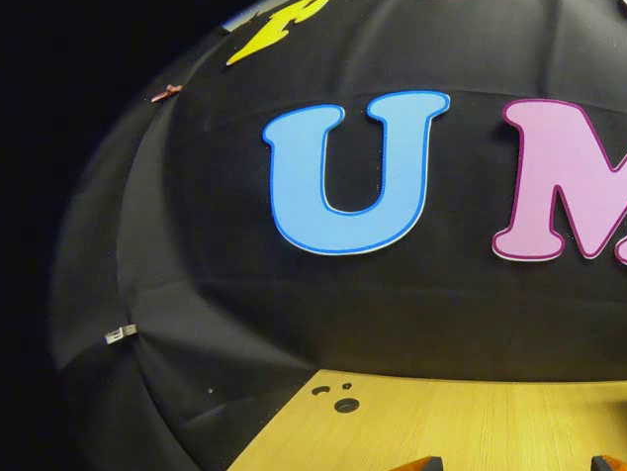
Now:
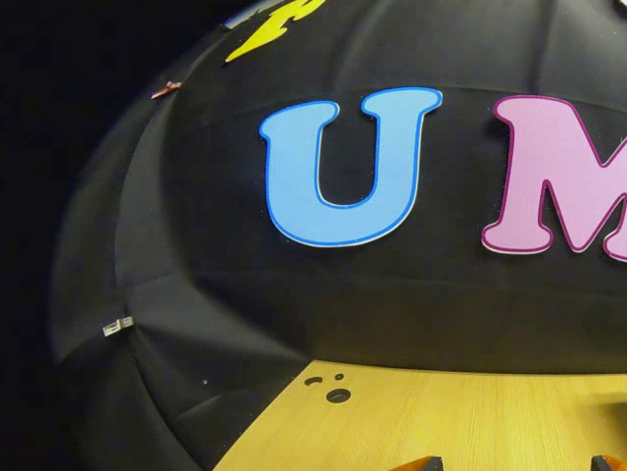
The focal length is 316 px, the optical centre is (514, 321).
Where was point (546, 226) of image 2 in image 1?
[557, 232]
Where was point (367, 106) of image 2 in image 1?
[373, 110]
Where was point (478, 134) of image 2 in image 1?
[486, 138]
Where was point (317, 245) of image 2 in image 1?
[324, 253]
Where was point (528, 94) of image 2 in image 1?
[537, 97]
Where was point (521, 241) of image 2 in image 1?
[532, 248]
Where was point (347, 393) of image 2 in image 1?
[355, 402]
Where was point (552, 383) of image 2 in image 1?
[563, 390]
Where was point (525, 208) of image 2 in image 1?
[536, 214]
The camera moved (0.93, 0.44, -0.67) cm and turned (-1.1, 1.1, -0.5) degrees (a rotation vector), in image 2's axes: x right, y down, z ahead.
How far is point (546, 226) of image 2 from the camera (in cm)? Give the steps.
Match in image 1: (557, 232)
Lens distortion: too large to triangulate
Depth by eye ≈ 48.8 cm
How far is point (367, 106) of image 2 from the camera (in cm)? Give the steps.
Match in image 1: (373, 110)
Lens distortion: too large to triangulate
Depth by eye ≈ 34.2 cm
